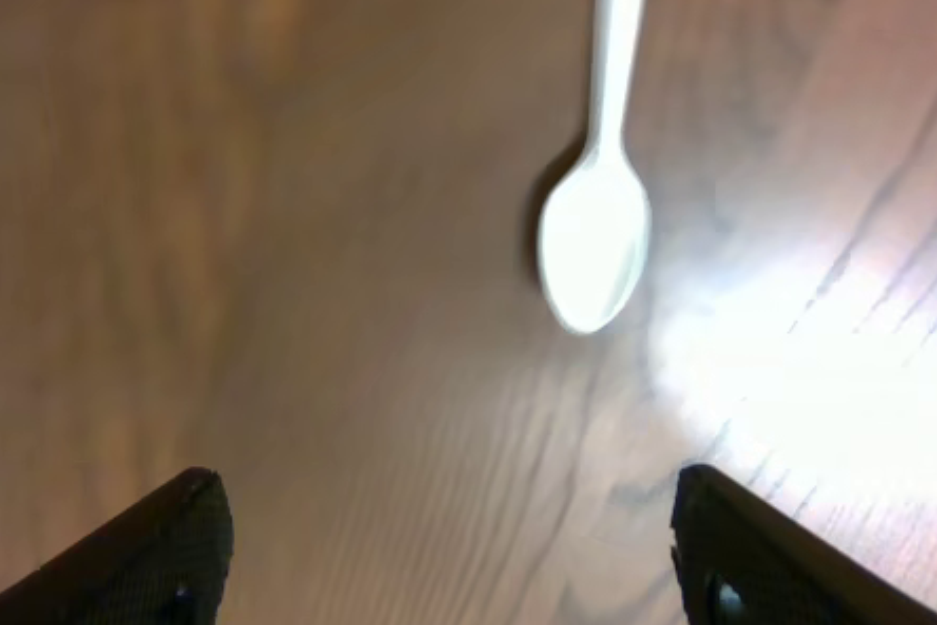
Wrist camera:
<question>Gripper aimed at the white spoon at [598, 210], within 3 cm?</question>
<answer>no</answer>
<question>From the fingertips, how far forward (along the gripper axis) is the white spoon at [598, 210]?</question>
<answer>roughly 0.169 m</answer>
